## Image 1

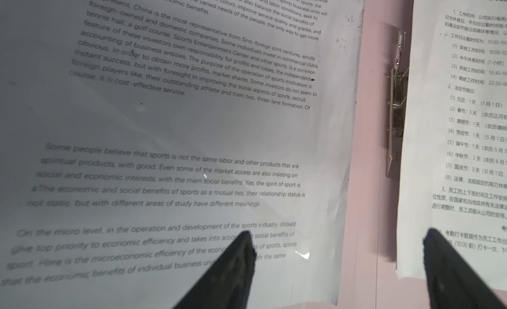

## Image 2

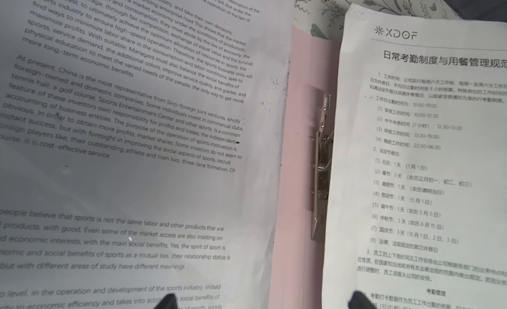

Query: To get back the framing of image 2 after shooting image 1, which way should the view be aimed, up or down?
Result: up
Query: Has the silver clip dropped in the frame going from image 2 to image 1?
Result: no
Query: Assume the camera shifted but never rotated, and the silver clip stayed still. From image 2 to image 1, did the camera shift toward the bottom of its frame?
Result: yes
